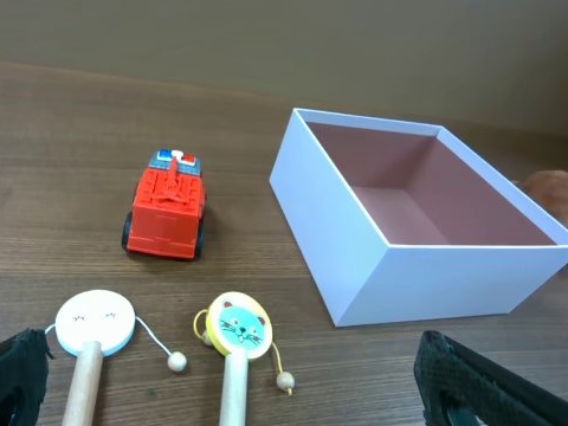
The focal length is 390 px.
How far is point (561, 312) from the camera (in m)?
0.377
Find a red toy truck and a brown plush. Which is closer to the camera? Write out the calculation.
Red toy truck: at (163, 231), depth ≈ 28.1 cm
Brown plush: at (566, 194), depth ≈ 40.2 cm
Depths: 28.1 < 40.2
Closer to the camera: red toy truck
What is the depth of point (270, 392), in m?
0.251
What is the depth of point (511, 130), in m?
0.781
